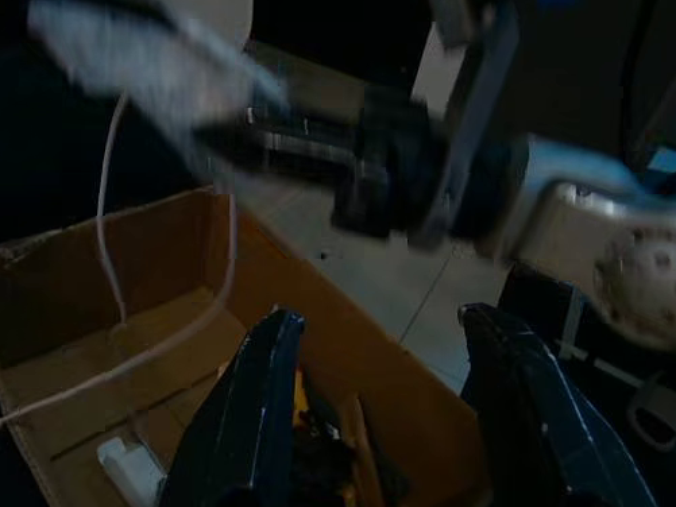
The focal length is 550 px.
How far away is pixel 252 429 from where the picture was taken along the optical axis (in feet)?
0.246

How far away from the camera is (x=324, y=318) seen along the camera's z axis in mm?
608

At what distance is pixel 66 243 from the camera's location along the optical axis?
0.588 metres

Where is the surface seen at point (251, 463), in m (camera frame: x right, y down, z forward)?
(-0.011, 0.027, 0.070)

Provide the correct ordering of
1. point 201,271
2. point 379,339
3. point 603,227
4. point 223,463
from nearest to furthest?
point 223,463 < point 603,227 < point 379,339 < point 201,271

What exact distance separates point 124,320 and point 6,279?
0.169 metres

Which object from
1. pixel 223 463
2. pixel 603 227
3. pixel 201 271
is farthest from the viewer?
pixel 201 271

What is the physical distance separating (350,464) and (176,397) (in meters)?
0.218

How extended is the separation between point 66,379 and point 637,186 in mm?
615

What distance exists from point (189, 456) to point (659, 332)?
0.690 ft

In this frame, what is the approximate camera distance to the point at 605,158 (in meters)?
0.246

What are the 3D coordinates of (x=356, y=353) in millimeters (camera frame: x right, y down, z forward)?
(20, 107, 587)

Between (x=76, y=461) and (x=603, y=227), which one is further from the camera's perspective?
(x=76, y=461)

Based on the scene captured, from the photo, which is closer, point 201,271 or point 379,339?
point 379,339

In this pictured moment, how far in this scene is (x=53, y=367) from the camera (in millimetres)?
635

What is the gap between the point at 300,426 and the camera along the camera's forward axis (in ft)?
1.977

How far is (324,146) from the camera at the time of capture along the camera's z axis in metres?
0.225

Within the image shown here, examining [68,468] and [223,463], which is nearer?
[223,463]

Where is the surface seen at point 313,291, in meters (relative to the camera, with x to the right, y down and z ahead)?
(-0.027, 0.043, 0.608)

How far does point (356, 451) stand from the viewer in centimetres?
58.2

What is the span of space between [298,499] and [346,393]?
12.6 centimetres

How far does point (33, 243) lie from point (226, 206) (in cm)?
21.9

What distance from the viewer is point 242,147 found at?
22.8 cm
